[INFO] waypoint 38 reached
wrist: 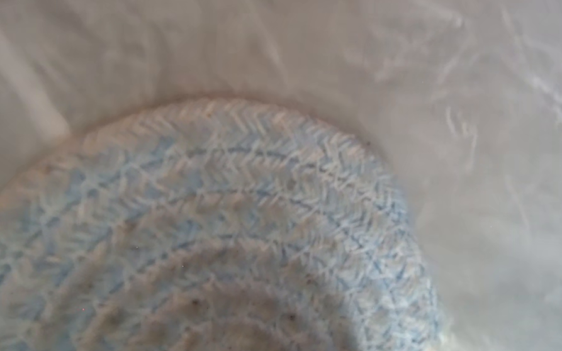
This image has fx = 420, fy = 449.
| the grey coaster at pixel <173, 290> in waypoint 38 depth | 8.9 cm. |
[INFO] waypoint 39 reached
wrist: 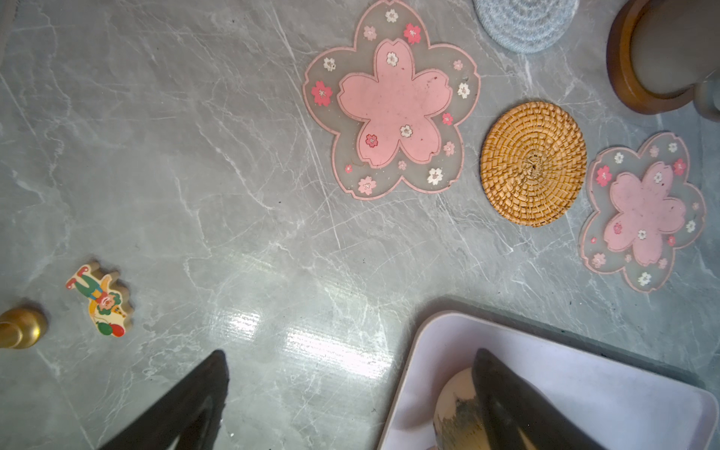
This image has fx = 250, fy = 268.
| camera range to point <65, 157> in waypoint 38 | 8.4 cm. |
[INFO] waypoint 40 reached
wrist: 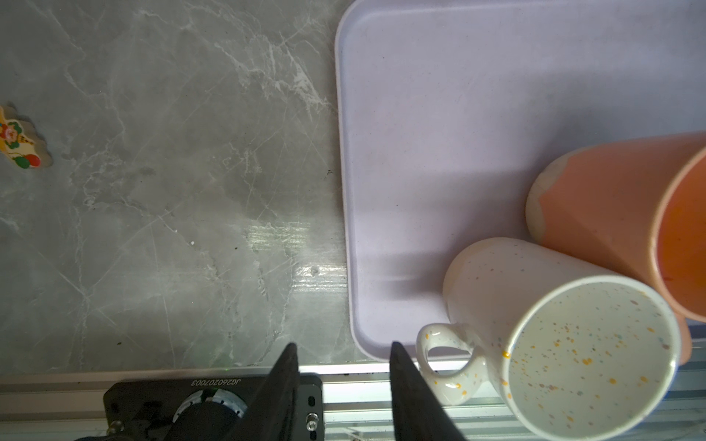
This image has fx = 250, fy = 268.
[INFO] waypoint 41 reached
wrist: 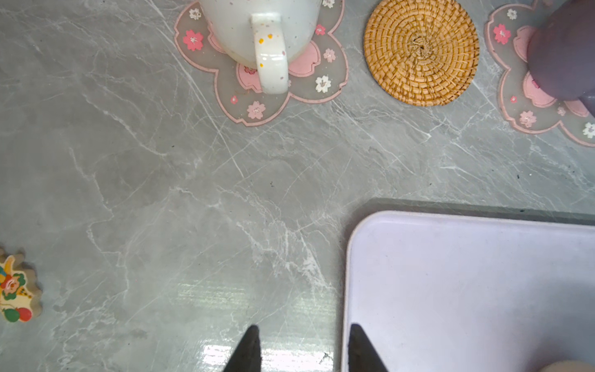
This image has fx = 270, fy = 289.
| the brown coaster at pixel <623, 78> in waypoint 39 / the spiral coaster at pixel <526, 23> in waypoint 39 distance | 10.9 cm. |
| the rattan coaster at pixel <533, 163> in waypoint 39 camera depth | 23.6 cm. |
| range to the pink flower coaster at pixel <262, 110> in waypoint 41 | 23.7 cm. |
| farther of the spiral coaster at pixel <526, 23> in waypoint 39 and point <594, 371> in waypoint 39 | Point <594, 371> in waypoint 39. |
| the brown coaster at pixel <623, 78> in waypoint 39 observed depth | 23.6 cm. |
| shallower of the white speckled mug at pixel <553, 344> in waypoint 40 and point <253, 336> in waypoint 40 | The white speckled mug at pixel <553, 344> in waypoint 40. |
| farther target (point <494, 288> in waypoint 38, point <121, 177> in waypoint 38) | Point <494, 288> in waypoint 38. |
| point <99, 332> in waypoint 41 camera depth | 21.7 cm. |
